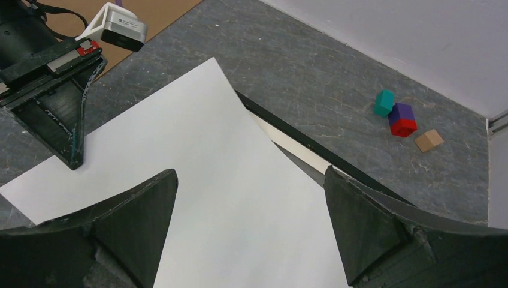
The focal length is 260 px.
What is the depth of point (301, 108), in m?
0.496
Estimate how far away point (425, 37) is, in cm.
55.1
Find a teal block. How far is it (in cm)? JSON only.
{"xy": [385, 99], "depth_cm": 51.7}
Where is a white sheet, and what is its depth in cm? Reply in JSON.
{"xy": [251, 239], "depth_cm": 36.5}
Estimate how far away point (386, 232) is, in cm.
8.0
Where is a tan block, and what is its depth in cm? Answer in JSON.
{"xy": [429, 139], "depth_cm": 48.5}
